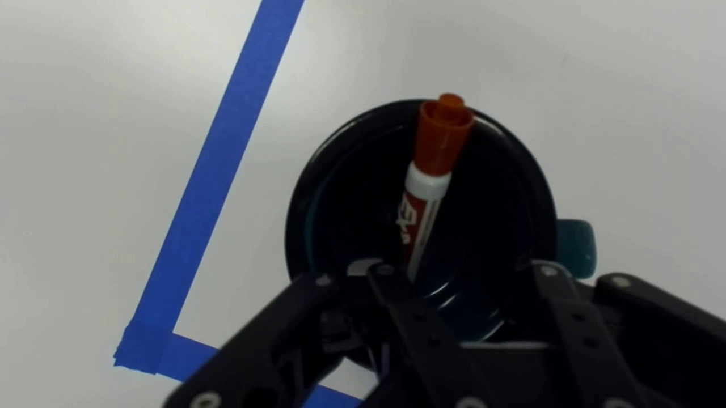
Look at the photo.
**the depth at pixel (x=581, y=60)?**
9.9 in

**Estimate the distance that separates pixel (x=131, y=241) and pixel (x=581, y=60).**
11.3 in

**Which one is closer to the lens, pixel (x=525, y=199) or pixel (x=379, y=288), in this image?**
pixel (x=379, y=288)

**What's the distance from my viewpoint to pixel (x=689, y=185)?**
9.9 in

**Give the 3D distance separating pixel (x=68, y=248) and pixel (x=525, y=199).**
9.7 in

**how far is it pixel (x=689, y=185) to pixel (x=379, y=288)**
9.3 in

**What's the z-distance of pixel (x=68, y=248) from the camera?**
9.4 in

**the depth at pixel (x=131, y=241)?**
9.4 in

